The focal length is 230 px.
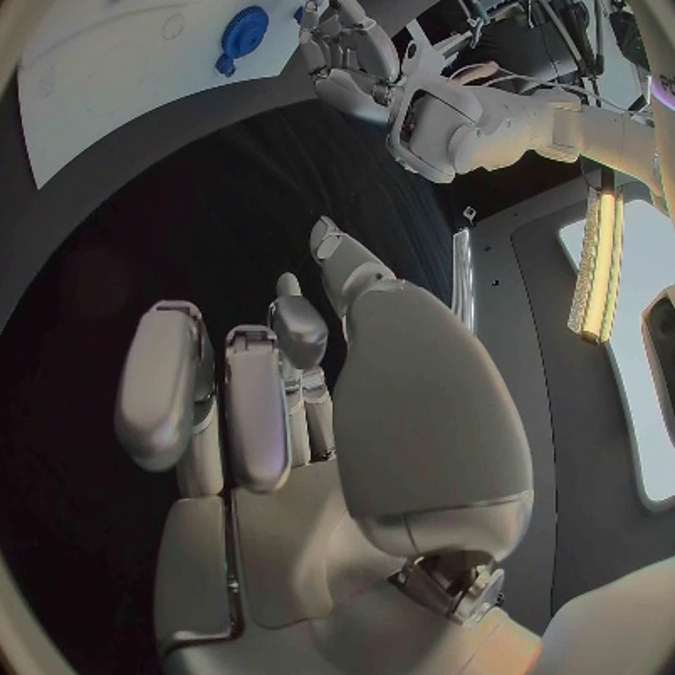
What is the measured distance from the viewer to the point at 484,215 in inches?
83.14

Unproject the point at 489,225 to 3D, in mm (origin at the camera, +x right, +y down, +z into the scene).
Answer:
(1641, -960, 1991)

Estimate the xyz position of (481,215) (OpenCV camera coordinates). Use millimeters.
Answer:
(1648, -1115, 2133)

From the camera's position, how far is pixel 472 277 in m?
1.81

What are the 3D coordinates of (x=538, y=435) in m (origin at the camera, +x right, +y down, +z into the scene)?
(1.123, 0.461, 0.928)

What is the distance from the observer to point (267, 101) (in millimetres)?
368

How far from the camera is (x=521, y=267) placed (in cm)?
148.6

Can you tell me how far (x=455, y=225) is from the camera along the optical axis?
232.4 centimetres

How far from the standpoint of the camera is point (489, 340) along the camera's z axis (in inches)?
55.59

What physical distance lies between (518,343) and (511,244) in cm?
94.4

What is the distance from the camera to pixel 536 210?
1.63m

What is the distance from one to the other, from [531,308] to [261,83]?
1856mm

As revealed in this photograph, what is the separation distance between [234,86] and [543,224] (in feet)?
8.32

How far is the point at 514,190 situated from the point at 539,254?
0.85 m

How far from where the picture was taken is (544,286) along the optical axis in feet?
4.16

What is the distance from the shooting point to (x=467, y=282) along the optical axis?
5.983ft
